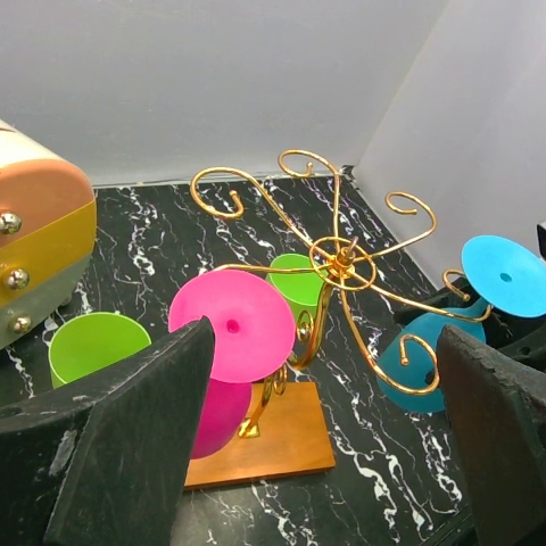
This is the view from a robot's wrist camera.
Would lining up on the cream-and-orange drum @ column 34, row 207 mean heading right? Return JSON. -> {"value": false}
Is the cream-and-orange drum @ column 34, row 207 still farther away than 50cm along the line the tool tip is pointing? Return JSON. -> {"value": false}
